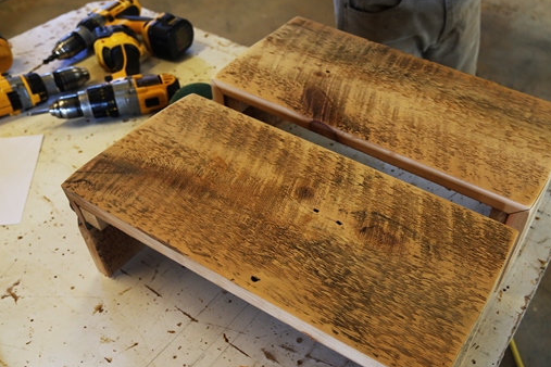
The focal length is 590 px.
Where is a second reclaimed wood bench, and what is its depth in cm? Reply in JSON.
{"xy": [301, 242], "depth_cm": 65.7}
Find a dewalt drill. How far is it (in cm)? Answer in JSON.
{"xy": [116, 98], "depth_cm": 94.5}
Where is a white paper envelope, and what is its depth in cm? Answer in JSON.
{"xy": [0, 182], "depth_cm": 88.0}
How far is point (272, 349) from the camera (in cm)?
74.4
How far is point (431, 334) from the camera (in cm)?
59.7
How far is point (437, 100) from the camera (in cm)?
83.0
